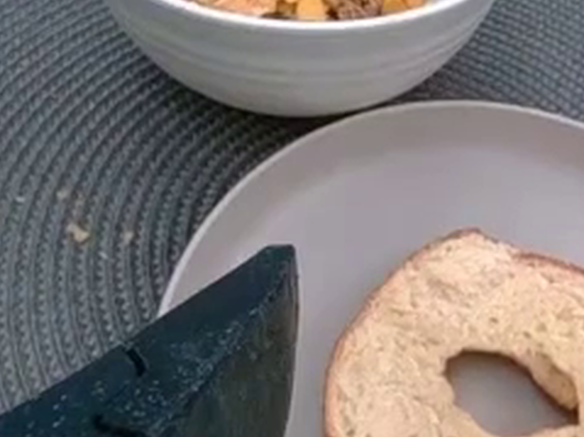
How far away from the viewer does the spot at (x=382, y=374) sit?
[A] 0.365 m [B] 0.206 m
B
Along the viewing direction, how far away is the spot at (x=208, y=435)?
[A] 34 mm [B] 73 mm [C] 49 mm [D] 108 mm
B
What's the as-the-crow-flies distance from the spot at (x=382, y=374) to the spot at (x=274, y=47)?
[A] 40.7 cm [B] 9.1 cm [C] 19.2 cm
B
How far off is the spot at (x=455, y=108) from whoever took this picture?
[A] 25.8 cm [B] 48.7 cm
A
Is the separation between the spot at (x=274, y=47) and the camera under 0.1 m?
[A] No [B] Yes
A
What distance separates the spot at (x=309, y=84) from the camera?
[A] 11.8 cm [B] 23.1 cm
B
